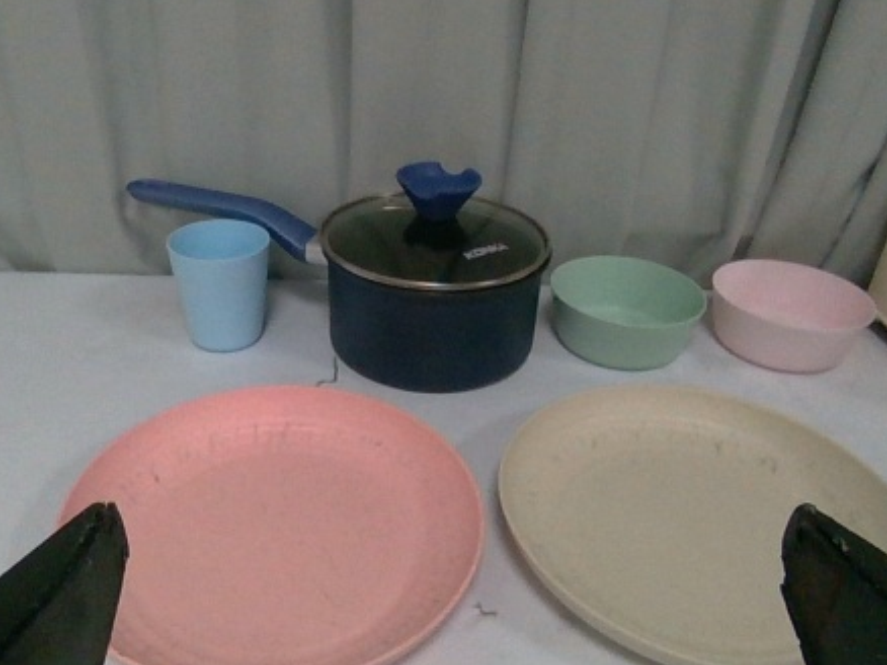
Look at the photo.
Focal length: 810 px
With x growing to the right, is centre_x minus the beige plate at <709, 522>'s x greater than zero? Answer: No.
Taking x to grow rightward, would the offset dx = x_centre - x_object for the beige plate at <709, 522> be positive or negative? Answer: Negative.
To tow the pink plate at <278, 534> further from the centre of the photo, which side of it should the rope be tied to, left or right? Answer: Left.
